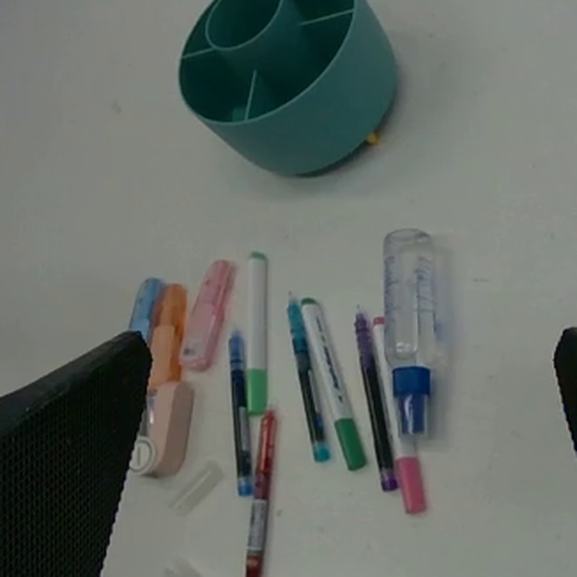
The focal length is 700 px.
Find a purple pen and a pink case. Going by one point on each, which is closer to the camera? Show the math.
Purple pen: pixel (370, 374), depth ~ 44.4 cm
Pink case: pixel (206, 321), depth ~ 51.3 cm
Depths: 44.4 < 51.3
Closer: purple pen
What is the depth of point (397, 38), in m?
0.565
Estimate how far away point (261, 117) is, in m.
0.456
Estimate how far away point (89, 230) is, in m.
0.634
